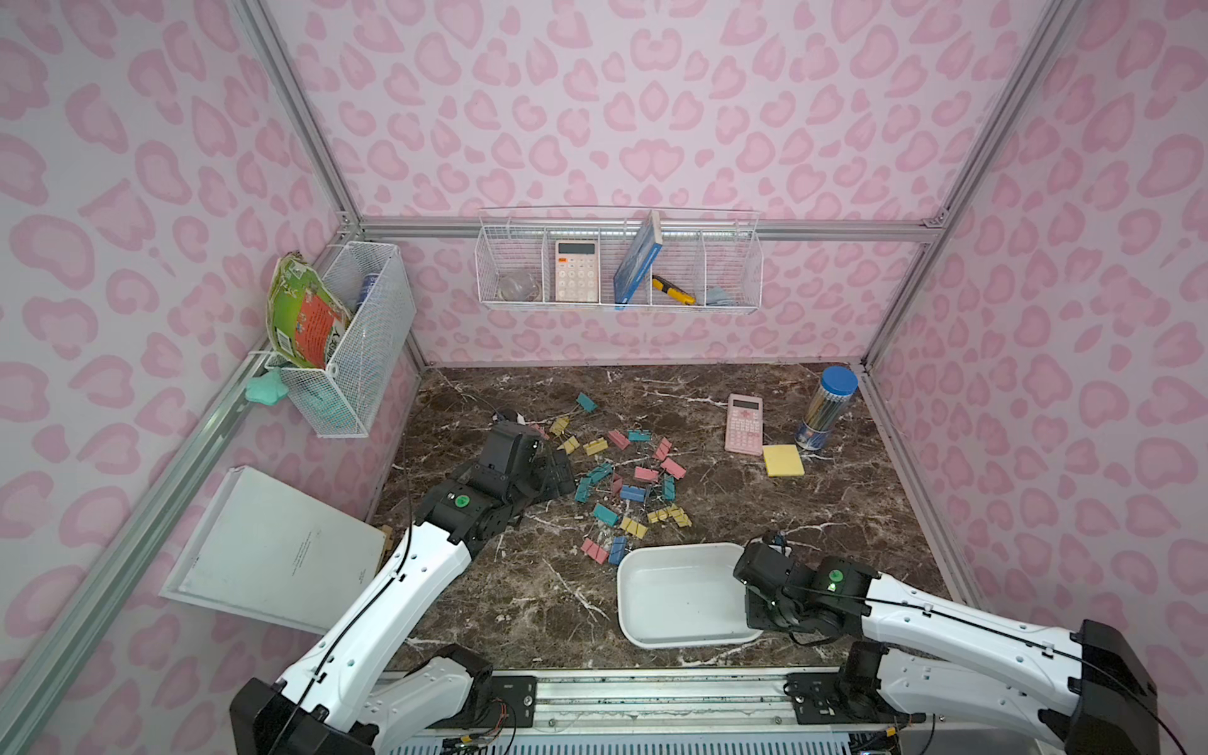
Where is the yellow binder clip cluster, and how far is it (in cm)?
(677, 513), 91.5 cm
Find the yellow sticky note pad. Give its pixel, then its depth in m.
(780, 461), 1.036 m
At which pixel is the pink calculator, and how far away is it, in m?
(743, 425), 1.081 m
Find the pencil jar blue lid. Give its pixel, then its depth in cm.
(838, 384), 91.2 cm
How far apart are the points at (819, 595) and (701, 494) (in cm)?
43.5
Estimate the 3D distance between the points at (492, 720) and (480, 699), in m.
0.102
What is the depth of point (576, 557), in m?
0.904
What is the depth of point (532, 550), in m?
0.914
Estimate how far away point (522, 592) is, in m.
0.864
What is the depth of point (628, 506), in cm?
97.2
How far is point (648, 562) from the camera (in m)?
0.852
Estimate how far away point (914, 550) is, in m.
0.909
